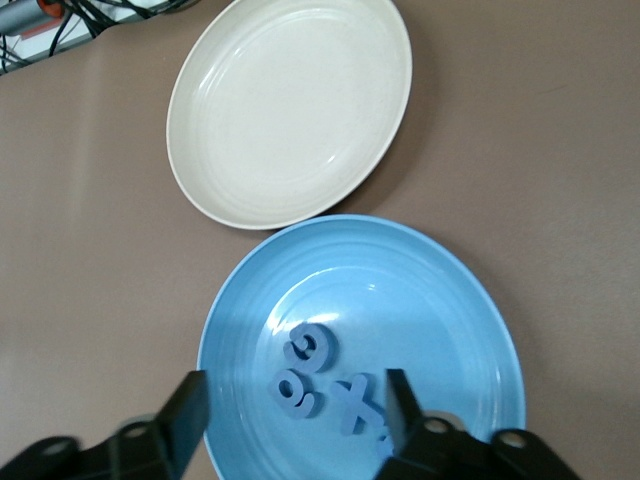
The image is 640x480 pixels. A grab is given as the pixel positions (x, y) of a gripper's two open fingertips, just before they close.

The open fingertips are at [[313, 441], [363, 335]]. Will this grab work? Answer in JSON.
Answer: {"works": false, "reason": "slips"}

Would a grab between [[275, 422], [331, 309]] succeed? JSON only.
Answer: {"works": true}

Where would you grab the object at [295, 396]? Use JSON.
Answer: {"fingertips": [[282, 431], [327, 305]]}

